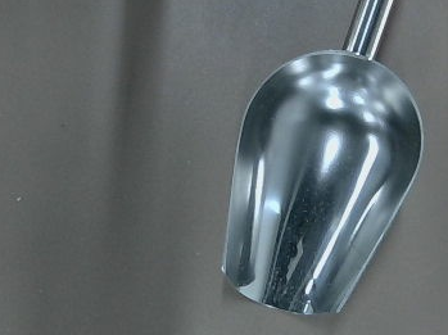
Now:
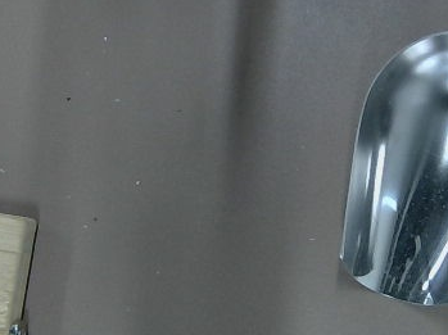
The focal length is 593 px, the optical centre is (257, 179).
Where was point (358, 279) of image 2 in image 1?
[241, 290]
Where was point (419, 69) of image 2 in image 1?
[296, 87]
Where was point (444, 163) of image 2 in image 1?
[323, 176]
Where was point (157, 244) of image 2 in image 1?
[40, 261]
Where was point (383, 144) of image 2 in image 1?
[262, 158]
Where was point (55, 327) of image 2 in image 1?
out of view
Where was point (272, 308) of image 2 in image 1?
[159, 323]
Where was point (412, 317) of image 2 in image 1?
[295, 326]
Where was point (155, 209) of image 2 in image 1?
[38, 226]
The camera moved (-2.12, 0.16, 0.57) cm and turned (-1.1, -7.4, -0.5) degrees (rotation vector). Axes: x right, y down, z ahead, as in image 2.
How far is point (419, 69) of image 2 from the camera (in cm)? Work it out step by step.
Match in image 1: (296, 87)
Lens distortion: small
Without the rotation = (296, 87) rotated by (1.1, 7.4, 0.5) degrees = (375, 74)
Disparity in x = 375 − 419 = -44 px
Pixels from centre = 375 − 257 = 118 px
Depth = (focal length × move right − pixels from centre × move ahead) / disparity = (593 × (-2.12) − 118 × 0.57) / (-44) = (-1257.16 − 67.26) / (-44) = -1324.42 / (-44) = 30.1 cm
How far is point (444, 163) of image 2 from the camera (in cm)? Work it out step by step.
Match in image 1: (323, 176)
Lens distortion: small
Without the rotation = (323, 176) rotated by (1.1, 7.4, 0.5) degrees = (402, 165)
Disparity in x = 402 − 444 = -42 px
Pixels from centre = 402 − 257 = 145 px
Depth = (focal length × move right − pixels from centre × move ahead) / disparity = (593 × (-2.12) − 145 × 0.57) / (-42) = (-1257.16 − 82.65) / (-42) = -1339.81 / (-42) = 31.9 cm
